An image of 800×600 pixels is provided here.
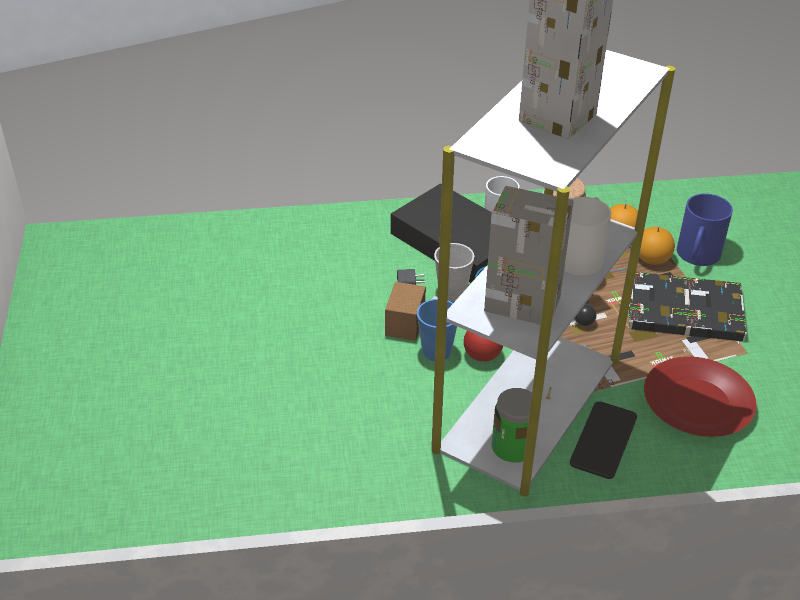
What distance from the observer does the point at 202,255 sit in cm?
212.3

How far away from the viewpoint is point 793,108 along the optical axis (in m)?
3.98

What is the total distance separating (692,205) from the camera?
210.8 centimetres

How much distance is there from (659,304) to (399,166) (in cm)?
181.7

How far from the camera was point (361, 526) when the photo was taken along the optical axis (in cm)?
150.9

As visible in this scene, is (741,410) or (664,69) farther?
(741,410)

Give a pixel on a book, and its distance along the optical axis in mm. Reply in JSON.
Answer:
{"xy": [687, 307], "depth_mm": 1990}

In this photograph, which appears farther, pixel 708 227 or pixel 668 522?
pixel 708 227

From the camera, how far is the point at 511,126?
142.0 cm

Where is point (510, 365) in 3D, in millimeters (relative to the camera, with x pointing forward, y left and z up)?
(1895, -189, -112)

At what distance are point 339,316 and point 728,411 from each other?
690 millimetres

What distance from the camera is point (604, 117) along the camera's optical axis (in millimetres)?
1438

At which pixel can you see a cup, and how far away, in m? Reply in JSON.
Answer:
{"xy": [457, 269], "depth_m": 1.965}

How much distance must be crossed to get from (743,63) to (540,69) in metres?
3.14

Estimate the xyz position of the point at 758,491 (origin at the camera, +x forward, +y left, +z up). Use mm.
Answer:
(1559, -505, -270)

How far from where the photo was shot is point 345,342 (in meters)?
1.95

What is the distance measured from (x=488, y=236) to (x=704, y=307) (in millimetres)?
416

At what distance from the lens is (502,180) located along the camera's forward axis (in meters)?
2.19
